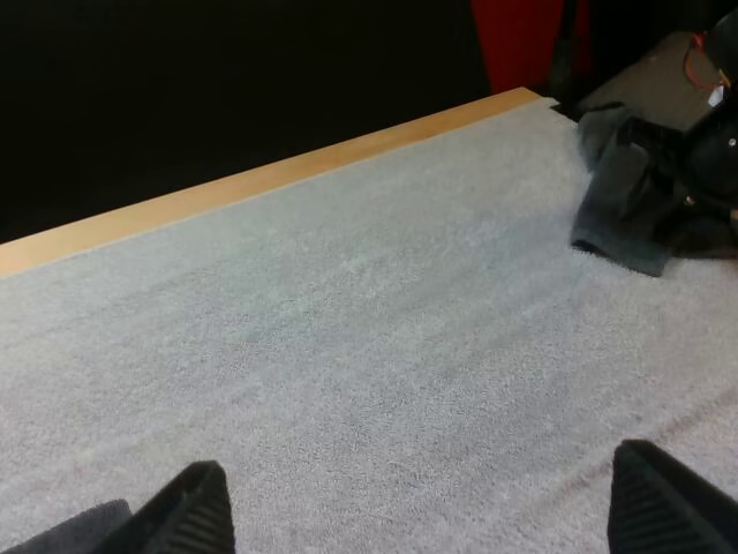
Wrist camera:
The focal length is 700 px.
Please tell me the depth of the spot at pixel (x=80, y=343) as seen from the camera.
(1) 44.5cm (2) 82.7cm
(1)
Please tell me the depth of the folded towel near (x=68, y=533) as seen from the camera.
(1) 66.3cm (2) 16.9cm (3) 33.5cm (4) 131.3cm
(3)
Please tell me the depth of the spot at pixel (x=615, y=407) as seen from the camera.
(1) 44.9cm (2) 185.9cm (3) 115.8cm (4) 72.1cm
(1)
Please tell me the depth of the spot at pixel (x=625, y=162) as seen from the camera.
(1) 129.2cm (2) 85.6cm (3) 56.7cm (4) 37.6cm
(3)
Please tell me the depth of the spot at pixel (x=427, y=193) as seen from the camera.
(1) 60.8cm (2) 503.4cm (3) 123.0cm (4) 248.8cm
(1)
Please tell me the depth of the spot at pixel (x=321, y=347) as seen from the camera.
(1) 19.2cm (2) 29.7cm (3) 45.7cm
(3)
